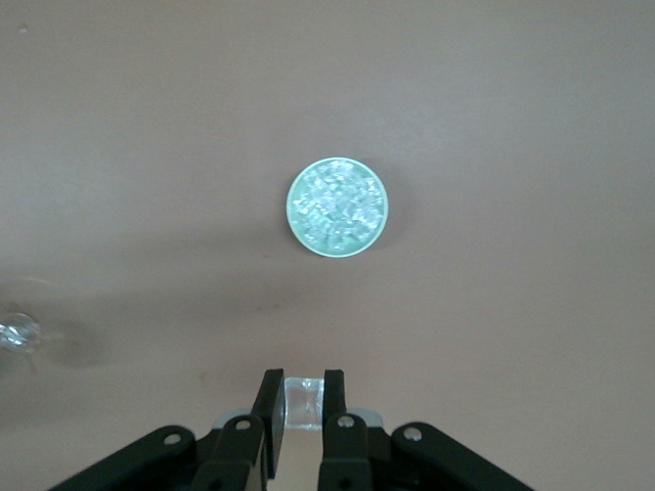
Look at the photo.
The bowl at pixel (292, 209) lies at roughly 54.2 cm from the camera.
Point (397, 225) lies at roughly 58.7 cm from the camera.
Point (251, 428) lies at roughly 11.5 cm from the camera.
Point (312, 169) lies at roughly 53.0 cm from the camera.
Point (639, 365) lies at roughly 62.0 cm from the camera.
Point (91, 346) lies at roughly 63.3 cm from the camera.
